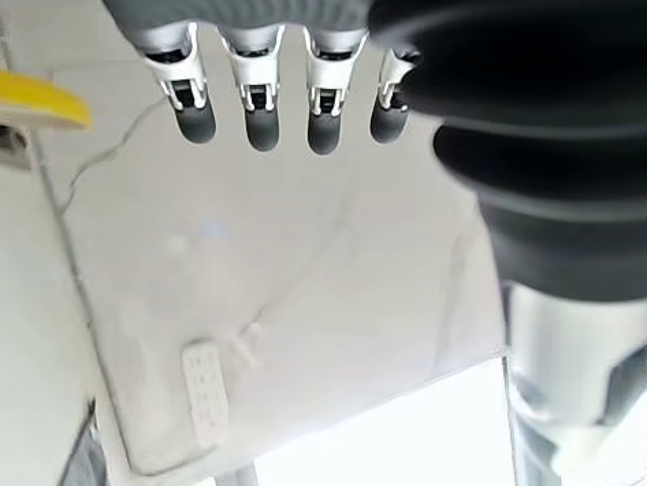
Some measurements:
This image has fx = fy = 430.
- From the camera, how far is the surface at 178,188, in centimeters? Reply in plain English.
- About 80.4 cm.
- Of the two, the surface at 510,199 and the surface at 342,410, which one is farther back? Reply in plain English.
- Probably the surface at 342,410.
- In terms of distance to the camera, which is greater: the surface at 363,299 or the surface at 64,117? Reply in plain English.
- The surface at 363,299 is the farther one.
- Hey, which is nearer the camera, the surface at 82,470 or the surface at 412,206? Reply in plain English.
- The surface at 82,470 is the nearer one.
